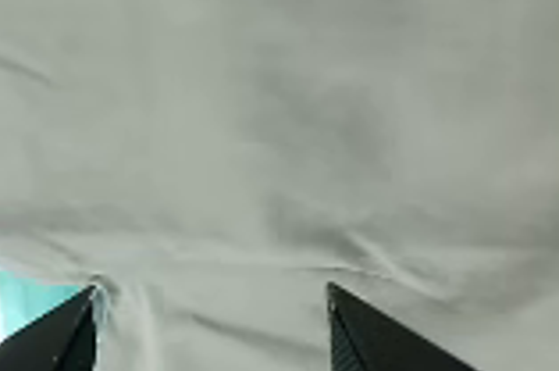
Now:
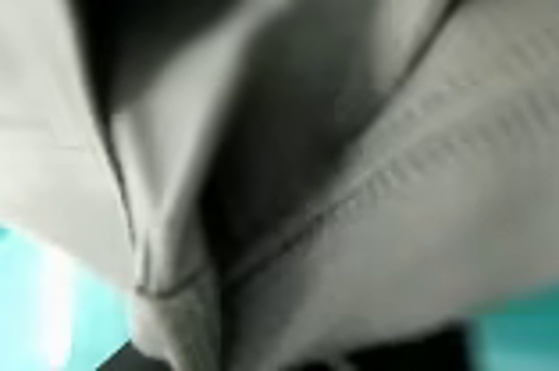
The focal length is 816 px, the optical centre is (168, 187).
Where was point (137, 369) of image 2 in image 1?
on the gripper
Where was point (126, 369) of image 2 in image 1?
on the gripper
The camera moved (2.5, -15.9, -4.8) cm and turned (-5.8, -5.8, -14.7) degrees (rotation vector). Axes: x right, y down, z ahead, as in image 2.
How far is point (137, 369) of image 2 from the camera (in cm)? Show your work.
Match in image 1: it moves with the camera, so can't triangulate
Depth by eye: about 12.6 cm
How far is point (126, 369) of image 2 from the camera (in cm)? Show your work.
Match in image 1: it moves with the camera, so can't triangulate
Depth by eye: about 12.6 cm
